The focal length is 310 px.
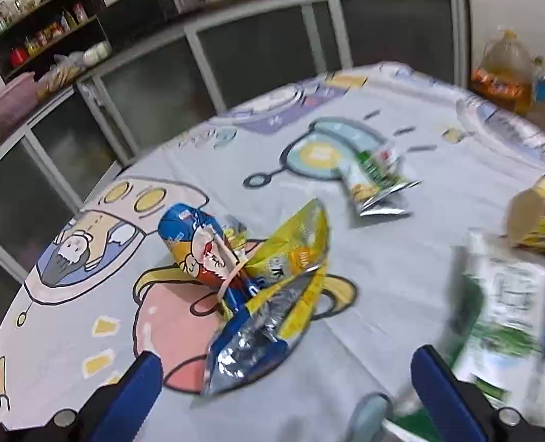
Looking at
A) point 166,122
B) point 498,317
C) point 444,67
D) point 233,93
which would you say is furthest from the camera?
point 166,122

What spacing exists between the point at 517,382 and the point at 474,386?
95mm

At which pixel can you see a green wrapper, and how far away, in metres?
[376,179], 0.283 metres

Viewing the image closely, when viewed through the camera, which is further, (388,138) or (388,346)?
(388,138)

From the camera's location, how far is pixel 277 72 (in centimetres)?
119.0

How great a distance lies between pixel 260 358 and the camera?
169 millimetres

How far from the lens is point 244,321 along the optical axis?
0.565 ft

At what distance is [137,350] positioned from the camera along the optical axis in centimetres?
22.7

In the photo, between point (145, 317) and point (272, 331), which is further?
point (145, 317)

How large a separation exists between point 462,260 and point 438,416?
17.5 cm

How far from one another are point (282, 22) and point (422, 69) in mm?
581

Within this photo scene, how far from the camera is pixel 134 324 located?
24.9cm

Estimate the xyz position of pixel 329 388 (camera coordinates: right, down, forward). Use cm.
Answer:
(3.6, 10.5, 17.4)

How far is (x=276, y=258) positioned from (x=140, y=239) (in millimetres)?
199

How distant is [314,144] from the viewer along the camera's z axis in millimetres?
379

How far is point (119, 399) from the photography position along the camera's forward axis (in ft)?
0.24

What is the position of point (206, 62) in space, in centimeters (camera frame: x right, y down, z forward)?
(-28.1, -68.2, 118.2)

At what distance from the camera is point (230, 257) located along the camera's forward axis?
0.745 feet
